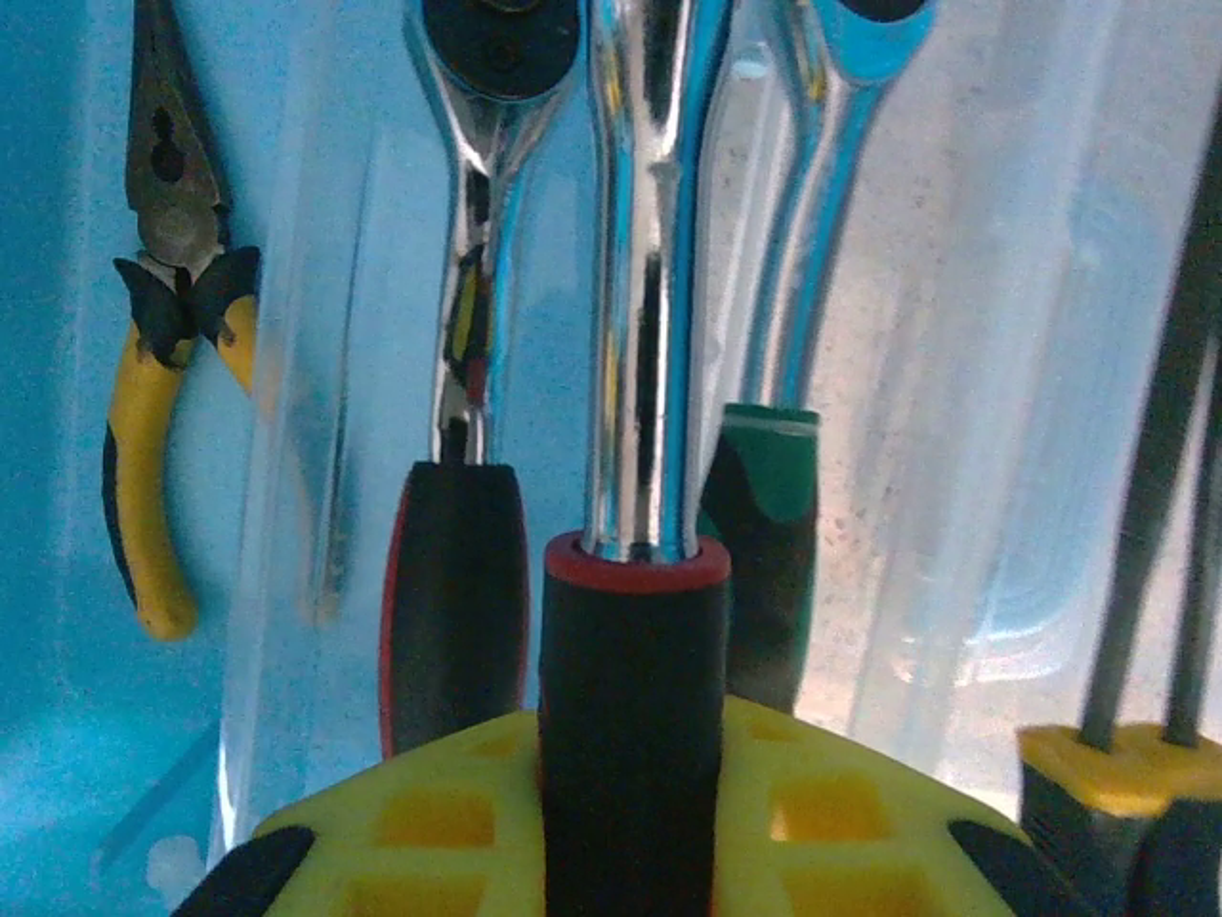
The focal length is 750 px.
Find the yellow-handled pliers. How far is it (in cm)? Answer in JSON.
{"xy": [188, 285], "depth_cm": 18.1}
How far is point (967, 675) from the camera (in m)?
0.219
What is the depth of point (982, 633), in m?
0.217
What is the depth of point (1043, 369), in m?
0.207
